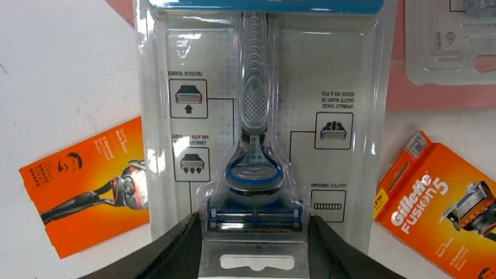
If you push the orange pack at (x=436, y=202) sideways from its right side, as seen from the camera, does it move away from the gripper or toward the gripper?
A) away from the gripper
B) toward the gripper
B
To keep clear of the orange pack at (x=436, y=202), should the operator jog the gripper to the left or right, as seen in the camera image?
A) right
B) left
B
